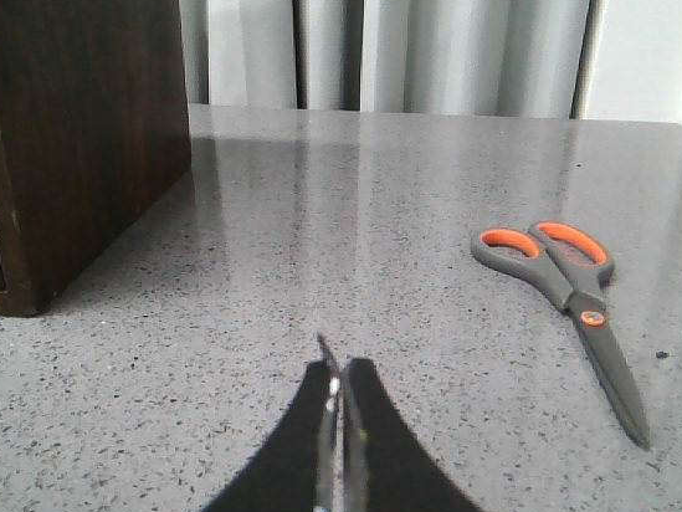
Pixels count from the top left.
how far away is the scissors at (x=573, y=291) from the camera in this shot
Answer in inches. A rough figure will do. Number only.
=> 13
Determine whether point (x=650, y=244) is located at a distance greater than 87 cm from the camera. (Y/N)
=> N
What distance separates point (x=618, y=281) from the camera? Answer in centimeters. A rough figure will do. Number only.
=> 35
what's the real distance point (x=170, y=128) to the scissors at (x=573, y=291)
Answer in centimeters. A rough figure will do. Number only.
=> 31
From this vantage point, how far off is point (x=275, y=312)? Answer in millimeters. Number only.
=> 314
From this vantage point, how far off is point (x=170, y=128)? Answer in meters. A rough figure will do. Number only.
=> 0.47
